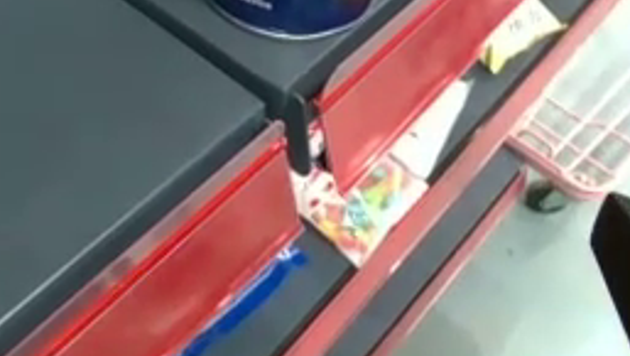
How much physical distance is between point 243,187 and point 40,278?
2.78 inches

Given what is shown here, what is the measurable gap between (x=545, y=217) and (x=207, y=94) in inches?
51.81

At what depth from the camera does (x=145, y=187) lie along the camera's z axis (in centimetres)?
23.7

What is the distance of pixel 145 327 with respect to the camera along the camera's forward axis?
9.11 inches

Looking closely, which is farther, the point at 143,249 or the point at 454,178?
the point at 454,178

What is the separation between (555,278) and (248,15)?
125.8 cm

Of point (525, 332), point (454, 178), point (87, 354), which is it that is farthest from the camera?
point (525, 332)

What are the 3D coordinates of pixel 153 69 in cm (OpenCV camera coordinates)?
(-5.5, -3.5, 26.8)

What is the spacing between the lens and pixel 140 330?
229 mm

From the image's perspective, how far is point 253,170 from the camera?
257mm

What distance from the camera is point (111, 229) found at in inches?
8.92

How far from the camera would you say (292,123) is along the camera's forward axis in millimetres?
277

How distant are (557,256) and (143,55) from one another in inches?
51.12

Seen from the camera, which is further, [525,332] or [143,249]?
[525,332]

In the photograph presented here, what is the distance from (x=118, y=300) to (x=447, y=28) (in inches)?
6.98

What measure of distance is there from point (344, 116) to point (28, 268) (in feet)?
0.407

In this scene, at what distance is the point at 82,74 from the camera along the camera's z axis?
26.0 centimetres

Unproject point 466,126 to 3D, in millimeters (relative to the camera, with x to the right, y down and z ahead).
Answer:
(154, -50, 871)

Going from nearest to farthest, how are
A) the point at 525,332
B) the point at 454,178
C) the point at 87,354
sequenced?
the point at 87,354, the point at 454,178, the point at 525,332

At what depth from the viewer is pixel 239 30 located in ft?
0.938

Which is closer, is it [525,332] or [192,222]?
[192,222]

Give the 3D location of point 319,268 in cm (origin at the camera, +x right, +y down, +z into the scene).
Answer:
(0.2, 8.3, 71.9)

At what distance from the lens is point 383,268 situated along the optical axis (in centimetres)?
77.2
